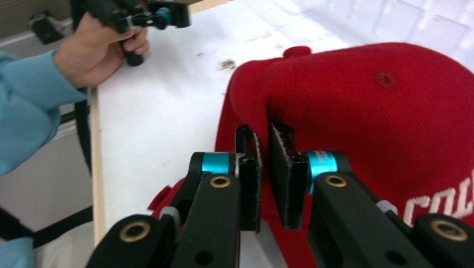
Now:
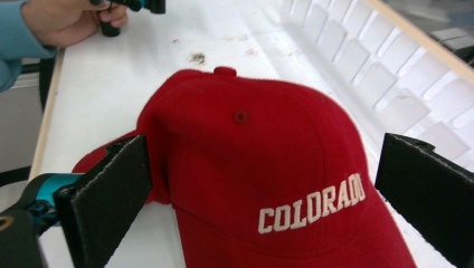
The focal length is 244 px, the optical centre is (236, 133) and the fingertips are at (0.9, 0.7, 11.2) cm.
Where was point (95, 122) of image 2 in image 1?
[145, 150]
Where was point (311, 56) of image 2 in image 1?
[343, 35]
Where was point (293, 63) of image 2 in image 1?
[327, 46]
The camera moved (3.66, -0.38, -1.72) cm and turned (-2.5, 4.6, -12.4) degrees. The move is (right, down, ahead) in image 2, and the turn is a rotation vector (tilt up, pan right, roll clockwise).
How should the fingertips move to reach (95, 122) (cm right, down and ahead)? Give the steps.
Same point in image 1: (145, 150)
Lens distortion: small
Without the rotation = (145, 150) rotated by (2.5, -4.6, 12.4) degrees = (122, 117)
Parallax in x = 122 - 95 = 27 px
Pixels from centre = 122 - 236 = -114 px
Depth = (focal length × move right - pixels from centre × move ahead) / parallax = (244 × 3.66 - (-114) × (-1.72)) / 27 = (893.04 - 196.08) / 27 = 696.96 / 27 = 25.8 cm
Right of the camera ≈ -15.1 cm
Down from the camera ≈ -1.2 cm
From the fingertips = (right, down, depth) - fingertips = (-15.1, -1.2, 25.8) - (0.9, 0.7, 11.2) = (-16.0, -1.9, 14.6) cm
Between the fingers? no
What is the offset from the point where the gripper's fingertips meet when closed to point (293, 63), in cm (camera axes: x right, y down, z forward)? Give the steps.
Same point in image 1: (327, 46)
Lens distortion: small
Without the rotation = (327, 46) rotated by (2.5, -4.6, 12.4) degrees = (324, 56)
Parallax in x = 324 - 293 = 31 px
Pixels from centre = 324 - 236 = 88 px
Depth = (focal length × move right - pixels from centre × move ahead) / parallax = (244 × 3.66 - 88 × (-1.72)) / 31 = (893.04 - (-151.36)) / 31 = 1044.4 / 31 = 33.7 cm
Right of the camera = (x - centre x) × depth / focal length = (293 - 236) × 33.7 / 244 = 7.9 cm
Down from the camera = (y - centre y) × depth / focal length = (63 - 133) × 33.7 / 244 = -9.7 cm
From the fingertips = (right, down, depth) - fingertips = (7.9, -9.7, 33.7) - (0.9, 0.7, 11.2) = (7.0, -10.4, 22.5) cm
Between the fingers? no
